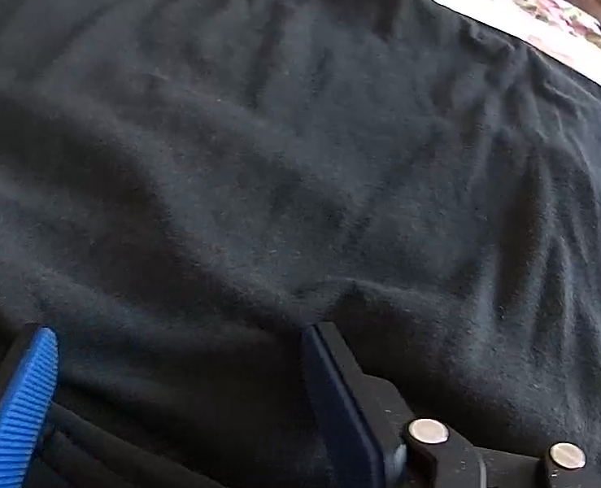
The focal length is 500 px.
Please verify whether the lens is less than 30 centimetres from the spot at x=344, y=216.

yes

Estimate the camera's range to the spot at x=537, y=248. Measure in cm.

14.8 centimetres

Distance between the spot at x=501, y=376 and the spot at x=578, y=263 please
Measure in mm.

55 millimetres

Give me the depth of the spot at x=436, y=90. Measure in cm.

20.7 centimetres

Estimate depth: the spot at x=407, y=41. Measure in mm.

236 millimetres

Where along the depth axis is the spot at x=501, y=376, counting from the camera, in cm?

11.8 centimetres

